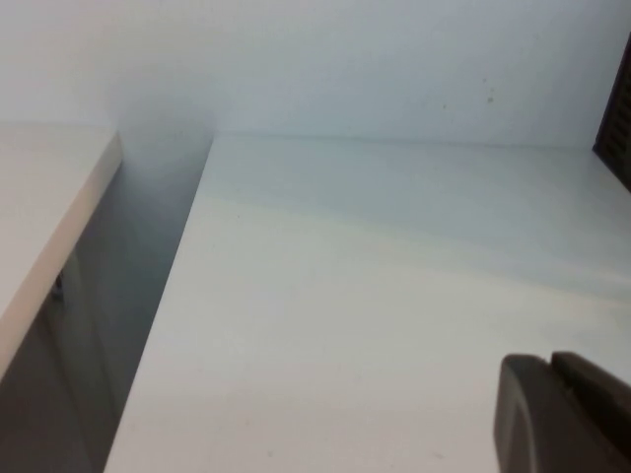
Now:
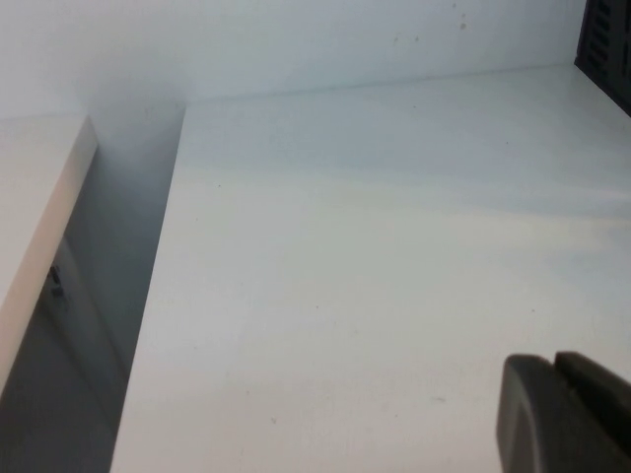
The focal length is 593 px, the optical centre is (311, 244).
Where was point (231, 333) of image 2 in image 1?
[234, 361]
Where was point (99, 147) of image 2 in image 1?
[123, 162]
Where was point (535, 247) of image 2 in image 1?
[540, 320]
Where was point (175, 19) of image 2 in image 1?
[219, 53]
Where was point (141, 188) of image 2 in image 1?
[157, 208]
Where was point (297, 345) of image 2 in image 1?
[297, 382]
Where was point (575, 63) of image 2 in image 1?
[593, 149]
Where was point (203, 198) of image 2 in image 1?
[221, 226]
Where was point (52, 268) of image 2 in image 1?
[57, 273]
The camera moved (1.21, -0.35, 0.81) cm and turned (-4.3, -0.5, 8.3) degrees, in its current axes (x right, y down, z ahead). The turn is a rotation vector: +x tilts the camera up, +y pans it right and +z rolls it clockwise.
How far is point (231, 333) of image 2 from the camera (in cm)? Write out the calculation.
Same point in image 1: (234, 361)
Lens distortion: small
With the camera's turn undone = (234, 361) rotated by (4.3, 0.5, -8.3) degrees = (254, 325)
Disparity in x = 254 - 231 = 23 px
Pixels from centre = 254 - 311 = -57 px
Depth = (focal length · move right - pixels from centre · move ahead) / disparity = (593 · 1.21 - (-57) · 0.81) / 23 = (717.53 - (-46.17)) / 23 = 763.7 / 23 = 33.2 cm
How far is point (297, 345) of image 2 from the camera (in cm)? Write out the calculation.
Same point in image 1: (297, 382)
Lens distortion: small
With the camera's turn undone = (297, 382) rotated by (4.3, 0.5, -8.3) degrees = (319, 336)
Disparity in x = 319 - 297 = 22 px
Pixels from centre = 319 - 311 = 8 px
Depth = (focal length · move right - pixels from centre · move ahead) / disparity = (593 · 1.21 - 8 · 0.81) / 22 = (717.53 - 6.48) / 22 = 711.05 / 22 = 32.3 cm
